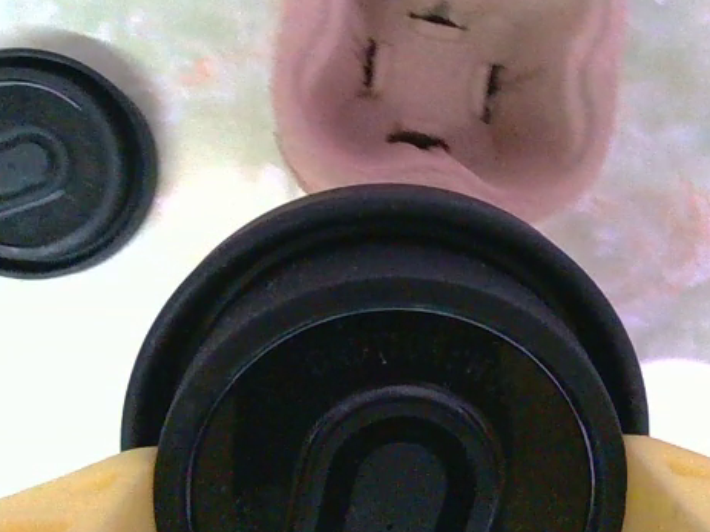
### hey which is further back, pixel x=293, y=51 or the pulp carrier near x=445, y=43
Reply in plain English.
The pulp carrier near x=445, y=43 is further.

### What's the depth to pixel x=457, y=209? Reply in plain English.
Roughly 3.7 in.

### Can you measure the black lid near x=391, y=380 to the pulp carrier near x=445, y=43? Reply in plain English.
Close to 6.5 in.

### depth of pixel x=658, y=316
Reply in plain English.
About 11.1 in.

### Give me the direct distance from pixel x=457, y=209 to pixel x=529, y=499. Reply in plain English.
They're about 1.8 in apart.

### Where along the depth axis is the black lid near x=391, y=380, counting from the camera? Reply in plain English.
Somewhere near 3.3 in.

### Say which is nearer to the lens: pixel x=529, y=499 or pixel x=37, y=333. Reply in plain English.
It looks like pixel x=529, y=499 is nearer.

